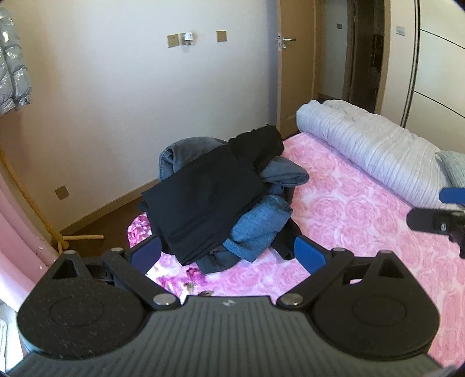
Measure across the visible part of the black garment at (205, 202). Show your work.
Real size ≈ 20.1 cm
Opposite edges: (183, 167), (228, 236)
Size in pixels = √((228 − 183)² + (236 − 167)²) = 82 px
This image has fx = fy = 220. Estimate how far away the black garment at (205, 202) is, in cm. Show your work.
Distance from the camera = focal length × real size ÷ size in pixels = 220 × 20.1 ÷ 82 = 53.9 cm
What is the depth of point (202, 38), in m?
1.150
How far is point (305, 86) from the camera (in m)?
1.859
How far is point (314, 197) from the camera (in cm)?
71.6
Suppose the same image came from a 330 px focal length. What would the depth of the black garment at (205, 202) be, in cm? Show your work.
Distance from the camera = focal length × real size ÷ size in pixels = 330 × 20.1 ÷ 82 = 80.9 cm
